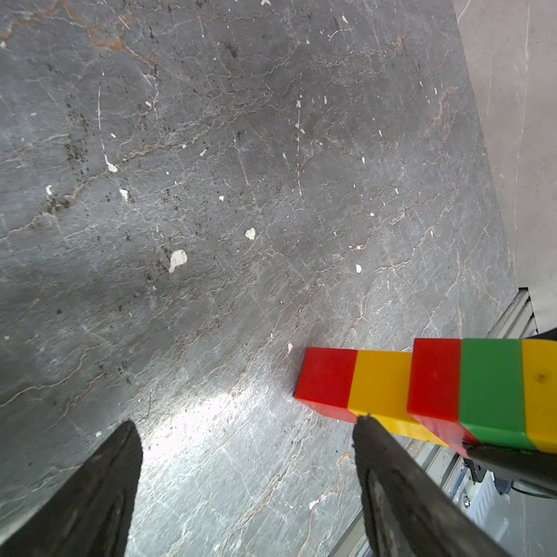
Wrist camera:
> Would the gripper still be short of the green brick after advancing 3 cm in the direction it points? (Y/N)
N.
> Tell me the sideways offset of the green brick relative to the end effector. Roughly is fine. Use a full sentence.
Laterally, the green brick lies away from the gripper tips by 8 cm to the right.
